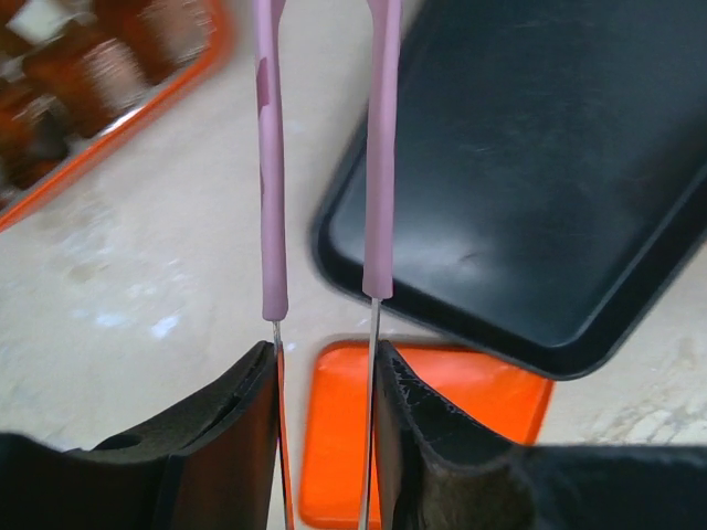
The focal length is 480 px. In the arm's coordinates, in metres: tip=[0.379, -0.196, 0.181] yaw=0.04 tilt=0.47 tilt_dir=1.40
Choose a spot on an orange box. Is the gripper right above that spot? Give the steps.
Orange box: pixel (495, 391)
Where the gripper would land: (312, 225)
Gap right in the picture: about 0.139 m
Gap up in the picture: about -0.145 m
Picture right, in the arm's axes = (cos(yaw), sin(yaw)) = (cos(0.04), sin(0.04)) = (0.999, 0.040)
Picture up, in the arm's axes = (-sin(yaw), cos(yaw)) = (-0.040, 0.999)
Move = gap right * picture right + gap up * picture up = 0.139 * (0.999, 0.040) + (-0.145) * (-0.040, 0.999) = (0.145, -0.139) m
Target = tip + move = (0.379, -0.196) + (0.145, -0.139) = (0.524, -0.335) m
Length of the move = sqrt(0.145^2 + (-0.139)^2) = 0.201 m
Lined up (within 0.02 m)? 0.201 >= 0.02, so no
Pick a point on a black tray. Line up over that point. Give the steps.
Black tray: pixel (600, 113)
Where the gripper would land: (312, 225)
Gap right in the picture: about 0.181 m
Gap up in the picture: about 0.063 m
Picture right, in the arm's axes = (cos(yaw), sin(yaw)) = (cos(0.04), sin(0.04)) = (0.999, 0.040)
Picture up, in the arm's axes = (-sin(yaw), cos(yaw)) = (-0.040, 0.999)
Move = gap right * picture right + gap up * picture up = 0.181 * (0.999, 0.040) + 0.063 * (-0.040, 0.999) = (0.178, 0.070) m
Target = tip + move = (0.379, -0.196) + (0.178, 0.070) = (0.557, -0.126) m
Length of the move = sqrt(0.178^2 + 0.070^2) = 0.191 m
Lined up before moving (within 0.02 m)? 0.191 >= 0.02, so no
